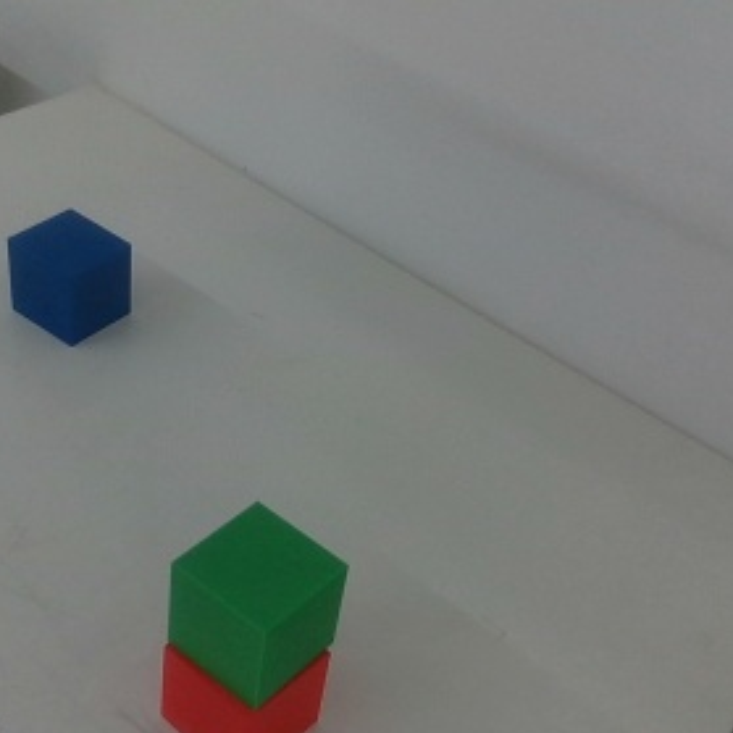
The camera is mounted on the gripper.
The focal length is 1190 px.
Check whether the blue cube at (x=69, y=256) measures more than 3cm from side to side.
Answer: yes
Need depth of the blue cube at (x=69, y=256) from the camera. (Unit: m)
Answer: 0.674m
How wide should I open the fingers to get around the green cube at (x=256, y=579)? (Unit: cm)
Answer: 6.9cm
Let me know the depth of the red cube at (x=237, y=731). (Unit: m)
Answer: 0.495m
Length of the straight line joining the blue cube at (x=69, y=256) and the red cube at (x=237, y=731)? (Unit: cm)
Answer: 31.1cm
